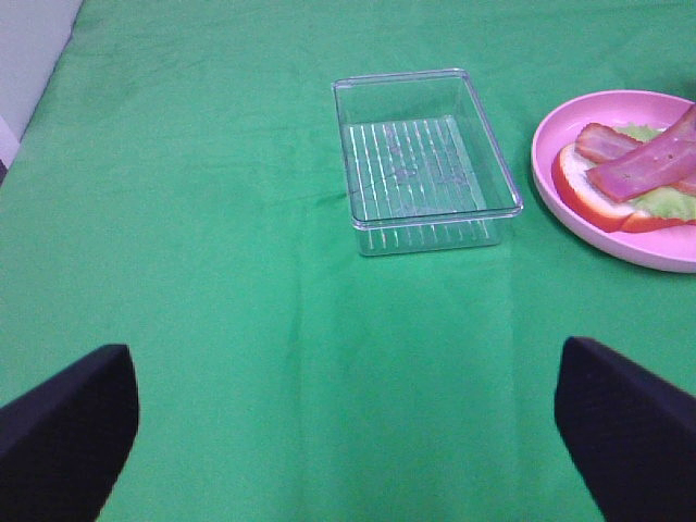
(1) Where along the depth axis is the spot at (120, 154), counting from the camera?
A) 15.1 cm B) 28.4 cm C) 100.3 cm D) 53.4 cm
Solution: D) 53.4 cm
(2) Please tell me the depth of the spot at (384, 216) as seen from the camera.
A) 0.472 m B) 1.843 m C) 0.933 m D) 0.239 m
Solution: A) 0.472 m
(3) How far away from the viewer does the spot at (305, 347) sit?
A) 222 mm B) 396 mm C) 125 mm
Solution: B) 396 mm
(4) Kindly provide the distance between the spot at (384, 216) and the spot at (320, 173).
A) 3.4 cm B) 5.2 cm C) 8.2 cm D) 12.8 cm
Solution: C) 8.2 cm
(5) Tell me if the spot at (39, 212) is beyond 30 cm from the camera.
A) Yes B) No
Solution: A) Yes
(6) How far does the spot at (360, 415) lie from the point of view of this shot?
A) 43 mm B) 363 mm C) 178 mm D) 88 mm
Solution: B) 363 mm
